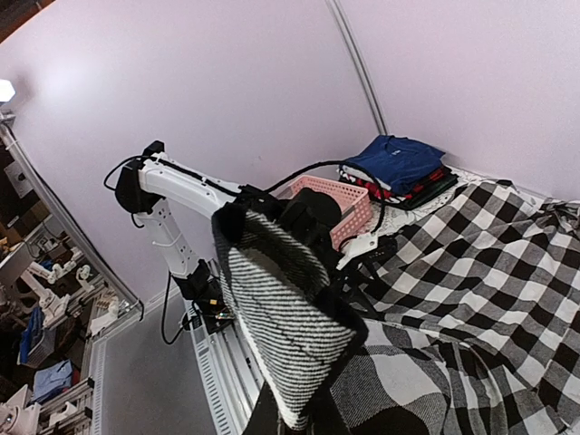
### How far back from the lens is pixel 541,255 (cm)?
43.5 cm

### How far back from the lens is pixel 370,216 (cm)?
78.6 cm

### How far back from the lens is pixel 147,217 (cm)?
56.6 cm

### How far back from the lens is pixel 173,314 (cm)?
81.1 cm

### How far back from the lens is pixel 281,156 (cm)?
94.4 cm

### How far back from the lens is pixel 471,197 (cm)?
58.7 cm

